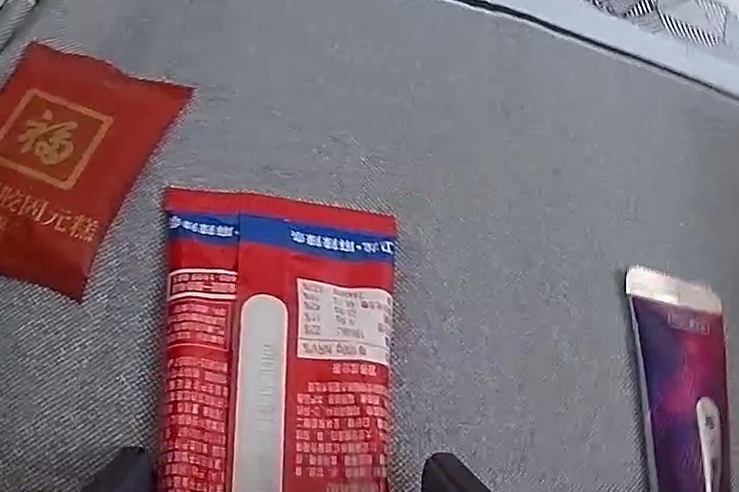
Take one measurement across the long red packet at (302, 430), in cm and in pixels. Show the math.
Actual span ≈ 5.2 cm
Edge pixels: (162, 430), (387, 431)
Span in pixels = √((387 − 162)² + (431 − 430)²) = 225 px
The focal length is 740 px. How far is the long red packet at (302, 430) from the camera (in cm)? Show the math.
Distance = focal length × actual span / span in pixels = 740 × 5.2 / 225 = 17.1 cm
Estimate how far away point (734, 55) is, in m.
0.311
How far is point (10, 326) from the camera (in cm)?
17.7
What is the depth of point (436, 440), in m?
0.183
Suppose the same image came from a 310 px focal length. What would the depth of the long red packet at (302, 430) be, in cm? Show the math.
Distance = focal length × actual span / span in pixels = 310 × 5.2 / 225 = 7.2 cm
